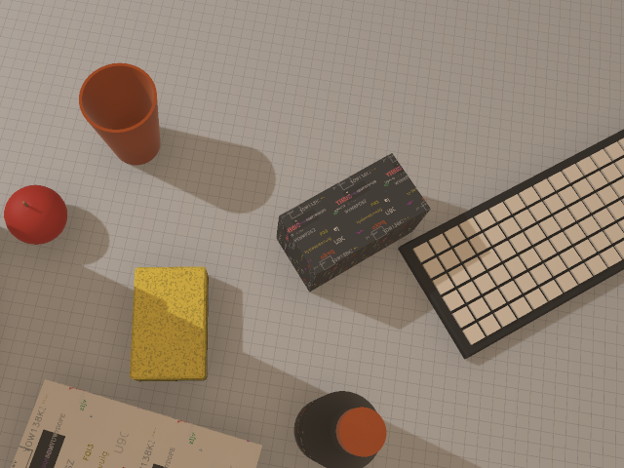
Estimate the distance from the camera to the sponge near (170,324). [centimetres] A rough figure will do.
61
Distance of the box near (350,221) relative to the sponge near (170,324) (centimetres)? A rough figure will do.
20
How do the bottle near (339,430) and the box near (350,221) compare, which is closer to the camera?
bottle
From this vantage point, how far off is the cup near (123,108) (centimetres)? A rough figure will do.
67
